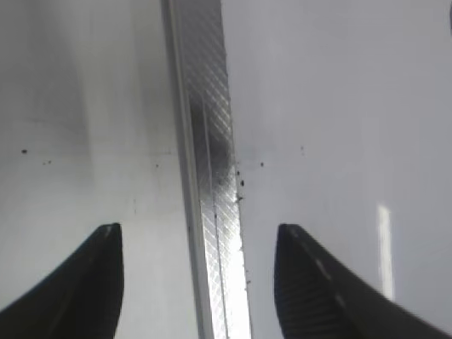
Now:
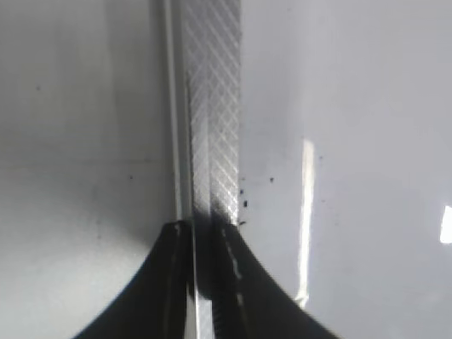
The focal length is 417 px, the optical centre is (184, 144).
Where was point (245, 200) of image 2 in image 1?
[242, 180]
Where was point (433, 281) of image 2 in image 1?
[431, 271]
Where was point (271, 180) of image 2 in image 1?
[262, 164]
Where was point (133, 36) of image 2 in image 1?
[153, 60]
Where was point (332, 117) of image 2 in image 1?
[307, 117]
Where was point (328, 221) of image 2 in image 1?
[316, 204]
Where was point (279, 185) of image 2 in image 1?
[269, 170]
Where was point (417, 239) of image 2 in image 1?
[405, 228]
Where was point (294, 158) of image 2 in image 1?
[279, 149]
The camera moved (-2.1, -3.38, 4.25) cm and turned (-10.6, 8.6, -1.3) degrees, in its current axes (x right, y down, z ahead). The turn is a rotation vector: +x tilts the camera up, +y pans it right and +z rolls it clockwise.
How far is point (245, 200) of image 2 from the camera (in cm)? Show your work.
Match in image 1: (242, 180)
Lens distortion: small
With the camera's turn undone = (242, 180) rotated by (10.6, -8.6, 1.3) degrees = (179, 103)
Shift in y = 103 - 200 = -97 px
Pixels from centre = 103 - 144 = -41 px
Depth = (focal length × move down - pixels from centre × move ahead) / shift = (417 × (-3.38) - (-41) × 4.25) / (-97) = (-1409.46 - (-174.25)) / (-97) = -1235.21 / (-97) = 12.7 cm
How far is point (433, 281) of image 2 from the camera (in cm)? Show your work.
Match in image 1: (431, 271)
Lens distortion: small
With the camera's turn undone = (431, 271) rotated by (10.6, -8.6, 1.3) degrees = (344, 189)
Shift in y = 189 - 281 = -92 px
Pixels from centre = 189 - 144 = 45 px
Depth = (focal length × move down - pixels from centre × move ahead) / shift = (417 × (-3.38) - 45 × 4.25) / (-92) = (-1409.46 - 191.25) / (-92) = -1600.71 / (-92) = 17.4 cm
